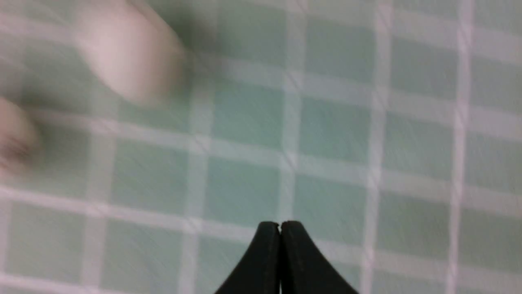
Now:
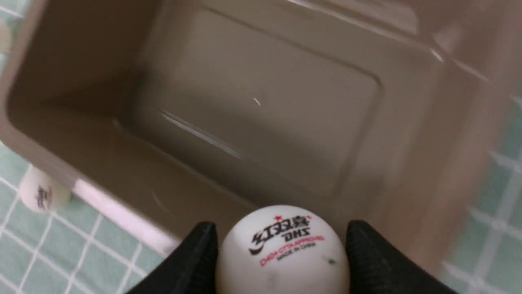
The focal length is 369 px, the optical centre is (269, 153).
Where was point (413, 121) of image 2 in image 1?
out of view
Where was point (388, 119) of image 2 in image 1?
out of view
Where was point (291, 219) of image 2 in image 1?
moved
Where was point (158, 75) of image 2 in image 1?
out of view
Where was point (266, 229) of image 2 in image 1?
moved
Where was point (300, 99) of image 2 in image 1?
out of view
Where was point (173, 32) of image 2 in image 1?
out of view
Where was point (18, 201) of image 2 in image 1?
out of view
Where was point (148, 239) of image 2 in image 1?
out of view
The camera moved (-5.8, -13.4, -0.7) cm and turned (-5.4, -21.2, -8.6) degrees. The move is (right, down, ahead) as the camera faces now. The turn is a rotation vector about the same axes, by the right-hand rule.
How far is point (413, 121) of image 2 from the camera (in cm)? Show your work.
Same point in image 1: out of view, so can't triangulate
Depth ≈ 26.8 cm
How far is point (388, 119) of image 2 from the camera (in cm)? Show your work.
Same point in image 1: out of view, so can't triangulate
Depth ≈ 27.6 cm
